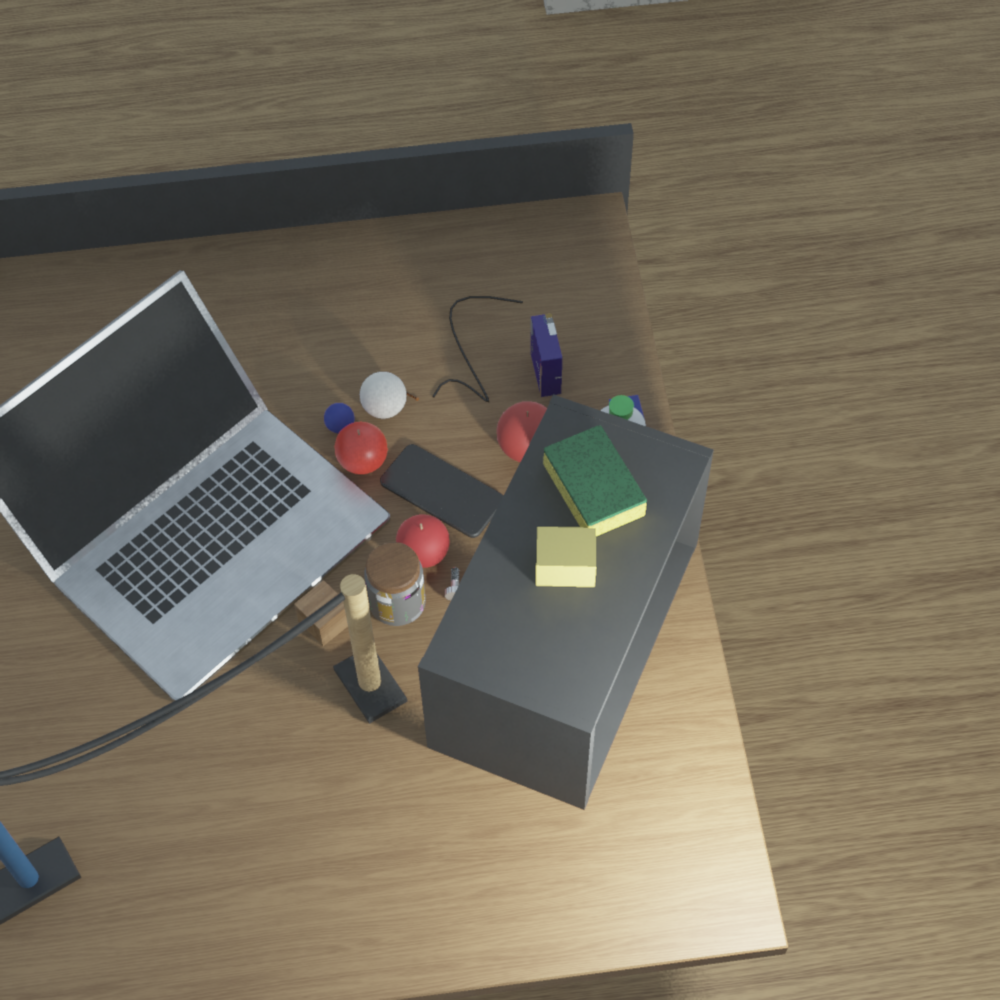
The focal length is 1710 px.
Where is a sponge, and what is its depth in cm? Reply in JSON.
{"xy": [594, 480], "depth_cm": 190.6}
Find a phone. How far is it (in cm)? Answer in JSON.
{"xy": [442, 490], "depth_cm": 218.8}
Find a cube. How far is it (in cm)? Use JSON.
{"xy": [330, 621], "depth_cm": 205.3}
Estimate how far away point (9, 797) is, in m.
1.987
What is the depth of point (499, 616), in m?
1.856
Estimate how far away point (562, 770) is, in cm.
189.9
